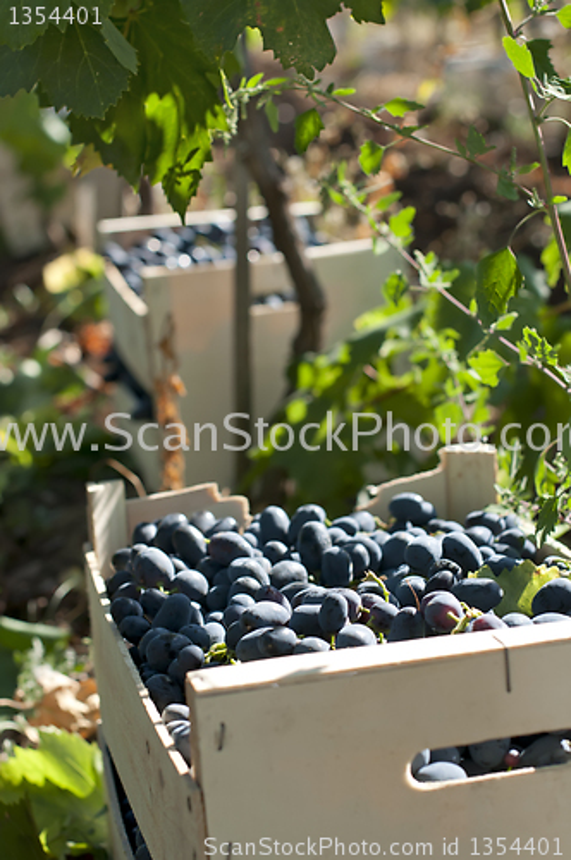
what is distance between the green grape leaf at column 520, row 585 and the wooden crate at column 210, row 331
1) 89.5 cm 2) 364.9 cm 3) 736.6 cm 4) 180.8 cm
1
Is the green grape leaf at column 520, row 585 more remote from the camera than the wooden crate at column 210, row 331?
1) No 2) Yes
1
Does the spot at column 267, row 375 appear closer to the camera than the spot at column 298, row 448 in this picture?
1) No 2) Yes
1
How far into the scene is the spot at column 449, row 711, counting from the camera?
1) 169.3 cm 2) 77.8 cm
2
Need depth of the spot at column 67, row 57 from the camera.
1) 83.6 cm 2) 38.3 cm 3) 56.6 cm 4) 25.9 cm
1
